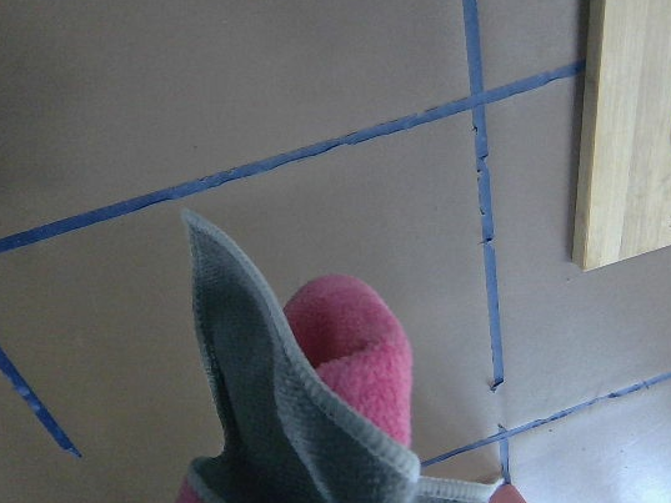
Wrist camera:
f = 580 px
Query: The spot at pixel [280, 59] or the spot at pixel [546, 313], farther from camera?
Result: The spot at pixel [546, 313]
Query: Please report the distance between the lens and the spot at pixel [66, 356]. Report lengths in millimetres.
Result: Approx. 448 millimeters
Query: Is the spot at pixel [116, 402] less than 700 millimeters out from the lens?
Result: Yes
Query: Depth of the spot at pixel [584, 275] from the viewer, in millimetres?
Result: Approx. 544 millimeters
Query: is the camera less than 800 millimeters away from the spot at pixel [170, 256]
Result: Yes
